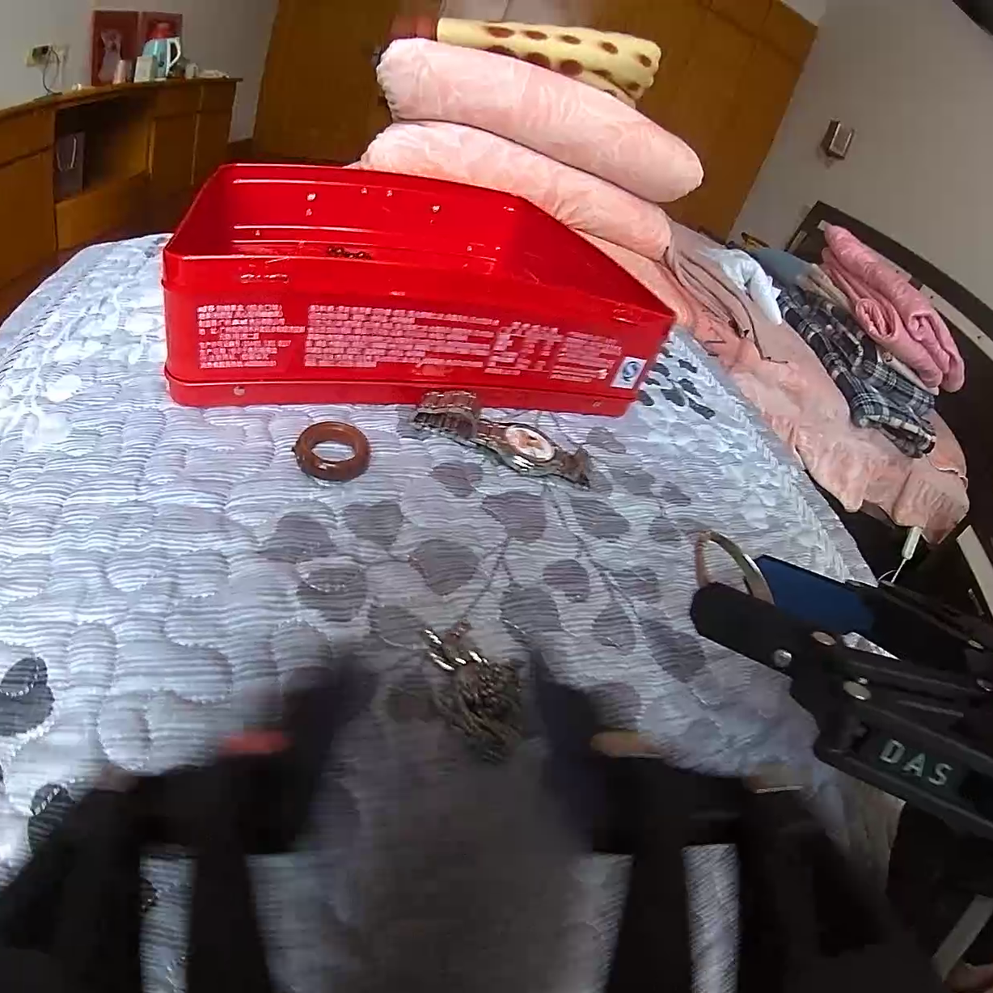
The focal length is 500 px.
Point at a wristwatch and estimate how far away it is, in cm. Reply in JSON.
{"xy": [453, 414], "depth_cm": 21.4}
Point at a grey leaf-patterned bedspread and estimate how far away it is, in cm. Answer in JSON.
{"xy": [94, 571], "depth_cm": 13.3}
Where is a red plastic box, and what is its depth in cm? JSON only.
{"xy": [309, 282], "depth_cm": 16.5}
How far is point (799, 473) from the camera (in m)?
0.305
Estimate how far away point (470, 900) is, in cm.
10.3
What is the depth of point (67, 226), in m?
1.124
